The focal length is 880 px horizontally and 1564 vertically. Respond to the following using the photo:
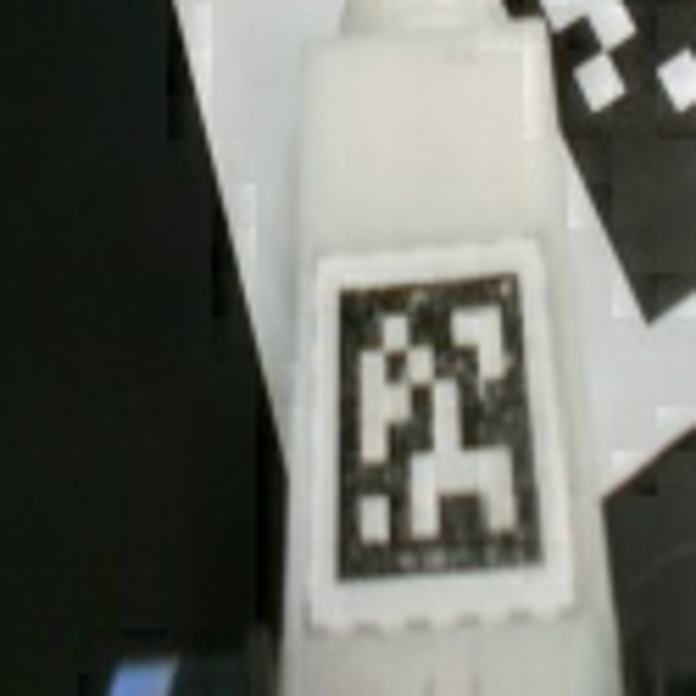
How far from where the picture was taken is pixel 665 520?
11.5cm

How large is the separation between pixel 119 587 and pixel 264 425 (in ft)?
0.075

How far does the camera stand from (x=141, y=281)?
140 mm

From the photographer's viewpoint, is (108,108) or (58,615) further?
(108,108)

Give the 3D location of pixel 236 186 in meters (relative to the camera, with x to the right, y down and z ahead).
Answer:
(-0.018, -0.015, 0.145)

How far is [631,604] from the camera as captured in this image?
0.112 meters

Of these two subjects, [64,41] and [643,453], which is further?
[64,41]

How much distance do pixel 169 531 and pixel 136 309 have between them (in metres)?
0.024

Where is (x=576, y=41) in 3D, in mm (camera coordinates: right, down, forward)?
(39, -29, 146)

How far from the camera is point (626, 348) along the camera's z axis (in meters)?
0.125

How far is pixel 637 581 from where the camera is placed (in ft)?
0.370

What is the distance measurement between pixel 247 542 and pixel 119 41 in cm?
6.6

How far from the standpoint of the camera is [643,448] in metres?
0.119

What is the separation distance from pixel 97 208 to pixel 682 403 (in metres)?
0.093

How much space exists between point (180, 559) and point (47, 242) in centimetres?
4.3

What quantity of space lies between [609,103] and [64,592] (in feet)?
0.304

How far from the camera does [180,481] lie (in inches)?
4.98

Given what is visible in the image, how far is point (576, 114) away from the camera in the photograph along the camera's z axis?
141 mm

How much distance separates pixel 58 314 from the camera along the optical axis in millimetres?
140

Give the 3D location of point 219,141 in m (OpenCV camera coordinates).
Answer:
(-0.022, -0.020, 0.148)
